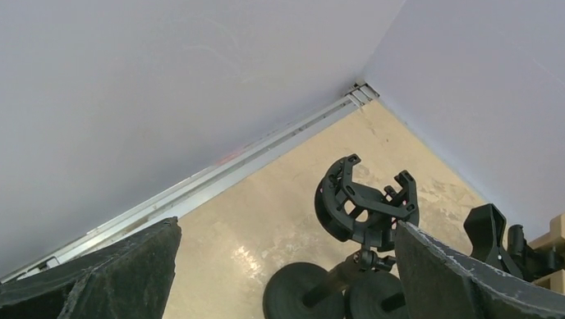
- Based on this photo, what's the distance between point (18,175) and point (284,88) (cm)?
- 36.8 centimeters.
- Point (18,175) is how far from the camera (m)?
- 0.342 meters.
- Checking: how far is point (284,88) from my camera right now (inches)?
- 22.8 inches.
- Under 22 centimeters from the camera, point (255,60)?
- Nope.
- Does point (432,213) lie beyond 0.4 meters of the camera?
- Yep.
